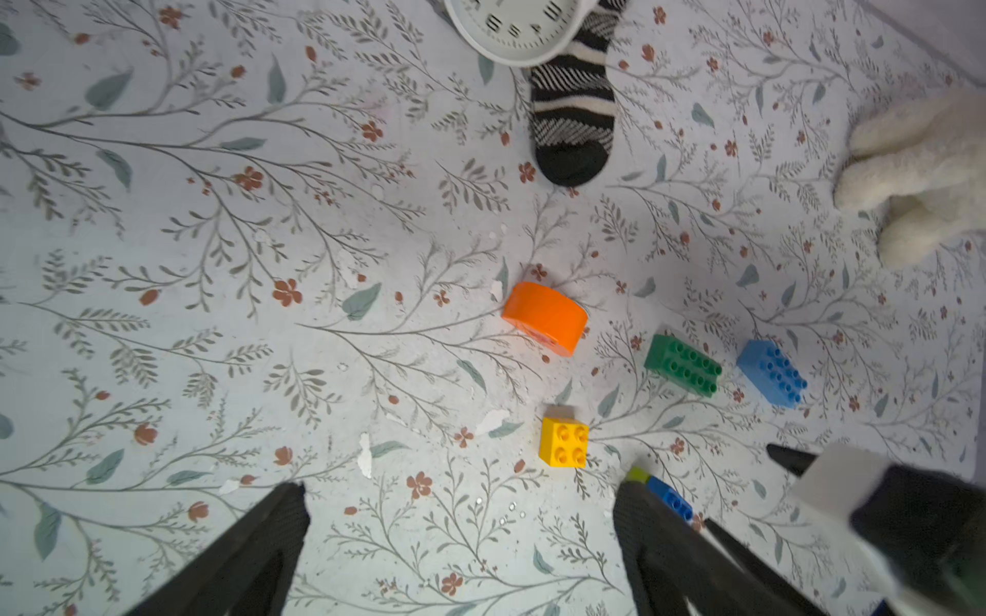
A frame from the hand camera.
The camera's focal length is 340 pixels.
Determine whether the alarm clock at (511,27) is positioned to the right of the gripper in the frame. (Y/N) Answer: Y
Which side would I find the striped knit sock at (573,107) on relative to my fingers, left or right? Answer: right
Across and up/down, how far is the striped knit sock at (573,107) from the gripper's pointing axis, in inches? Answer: right 3.5 in, up 3.8 in
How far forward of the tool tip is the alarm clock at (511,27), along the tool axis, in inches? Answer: 9.8 in
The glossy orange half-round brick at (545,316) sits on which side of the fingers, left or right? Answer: right
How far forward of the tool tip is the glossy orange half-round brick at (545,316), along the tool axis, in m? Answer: 0.162 m
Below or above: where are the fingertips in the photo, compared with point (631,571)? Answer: above
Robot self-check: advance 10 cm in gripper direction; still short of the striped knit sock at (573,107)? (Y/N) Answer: Y
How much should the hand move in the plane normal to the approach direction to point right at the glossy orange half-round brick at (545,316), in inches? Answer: right 2.2 in, down 1.3 in
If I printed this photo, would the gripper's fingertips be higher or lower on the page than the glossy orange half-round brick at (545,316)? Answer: lower
